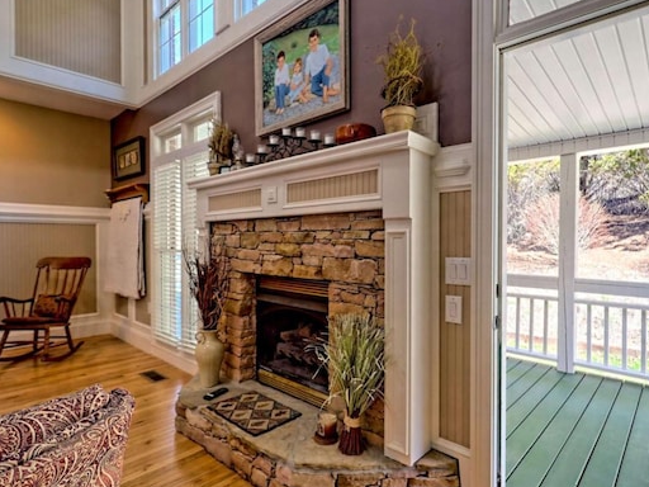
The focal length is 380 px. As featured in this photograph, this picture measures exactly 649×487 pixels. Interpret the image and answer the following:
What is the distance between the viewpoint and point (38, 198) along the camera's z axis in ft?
15.9

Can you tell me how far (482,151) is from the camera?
1716 mm

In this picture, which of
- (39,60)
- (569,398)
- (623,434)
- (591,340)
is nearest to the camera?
(623,434)

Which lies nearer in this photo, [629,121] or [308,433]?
[308,433]

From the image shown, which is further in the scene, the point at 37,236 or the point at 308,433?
the point at 37,236

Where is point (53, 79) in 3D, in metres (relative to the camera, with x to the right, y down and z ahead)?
(-2.91, -1.76, 4.27)

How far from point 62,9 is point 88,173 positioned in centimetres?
187

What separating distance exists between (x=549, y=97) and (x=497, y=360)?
2089mm

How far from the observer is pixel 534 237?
415 cm

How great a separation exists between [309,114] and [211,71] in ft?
5.13

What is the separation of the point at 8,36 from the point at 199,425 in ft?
14.3

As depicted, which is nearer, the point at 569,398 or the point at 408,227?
the point at 408,227

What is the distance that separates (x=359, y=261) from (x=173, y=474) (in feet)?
5.14

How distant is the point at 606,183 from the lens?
3614 mm

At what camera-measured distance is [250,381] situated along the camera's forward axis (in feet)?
9.42

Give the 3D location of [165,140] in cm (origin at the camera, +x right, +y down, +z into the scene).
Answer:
(-179, -116, 440)

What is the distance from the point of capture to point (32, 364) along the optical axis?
3.99 m

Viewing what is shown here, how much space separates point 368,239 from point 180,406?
68.8 inches

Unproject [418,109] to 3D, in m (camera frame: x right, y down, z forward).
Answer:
(0.50, -0.70, 1.96)

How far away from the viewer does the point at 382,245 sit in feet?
6.44

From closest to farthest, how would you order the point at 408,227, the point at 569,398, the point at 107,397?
1. the point at 107,397
2. the point at 408,227
3. the point at 569,398

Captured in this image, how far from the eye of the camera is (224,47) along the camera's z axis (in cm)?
336

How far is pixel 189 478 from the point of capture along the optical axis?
206cm
